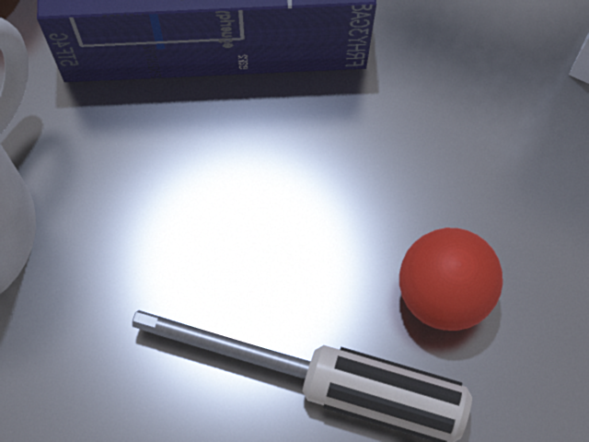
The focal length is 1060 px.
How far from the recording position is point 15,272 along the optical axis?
0.457 m

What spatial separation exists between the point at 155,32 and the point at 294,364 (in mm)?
153

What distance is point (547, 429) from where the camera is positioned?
1.450 feet

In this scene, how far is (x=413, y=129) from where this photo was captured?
48.7cm

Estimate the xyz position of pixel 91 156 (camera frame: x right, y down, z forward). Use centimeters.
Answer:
(-9.2, -2.9, 48.1)

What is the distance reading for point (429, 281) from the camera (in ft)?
1.387

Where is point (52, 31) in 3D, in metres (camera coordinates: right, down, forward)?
(-0.102, -0.080, 0.448)

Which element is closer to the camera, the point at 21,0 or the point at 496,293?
the point at 496,293

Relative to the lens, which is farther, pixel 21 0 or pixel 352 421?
pixel 21 0

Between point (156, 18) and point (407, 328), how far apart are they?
16.9 cm

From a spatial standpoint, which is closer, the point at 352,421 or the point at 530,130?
the point at 352,421

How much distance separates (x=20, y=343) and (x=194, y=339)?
7.7cm

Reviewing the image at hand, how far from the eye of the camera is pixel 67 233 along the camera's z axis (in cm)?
46.8

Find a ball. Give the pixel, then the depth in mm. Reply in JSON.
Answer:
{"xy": [451, 279], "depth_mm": 420}

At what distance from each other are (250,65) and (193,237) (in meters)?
0.084

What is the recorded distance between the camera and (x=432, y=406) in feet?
1.379

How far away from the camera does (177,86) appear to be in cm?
49.3

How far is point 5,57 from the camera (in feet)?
1.441
